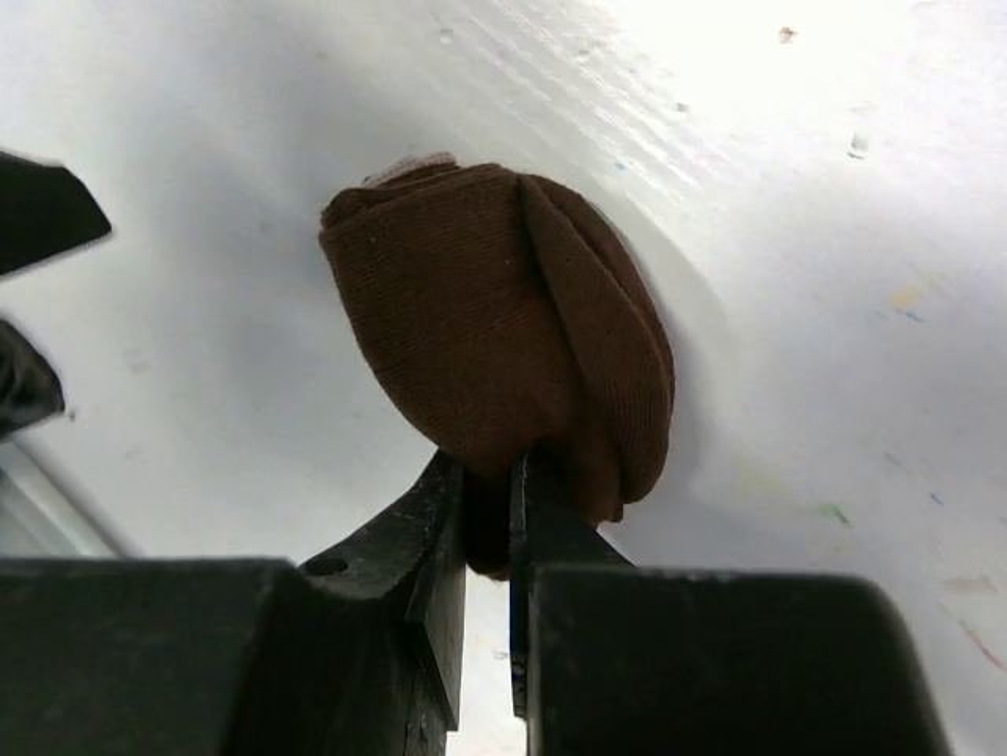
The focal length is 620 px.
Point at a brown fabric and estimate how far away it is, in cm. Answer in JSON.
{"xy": [509, 329], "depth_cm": 12.3}
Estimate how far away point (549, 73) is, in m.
0.138
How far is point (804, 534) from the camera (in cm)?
14.6
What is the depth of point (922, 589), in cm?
14.0
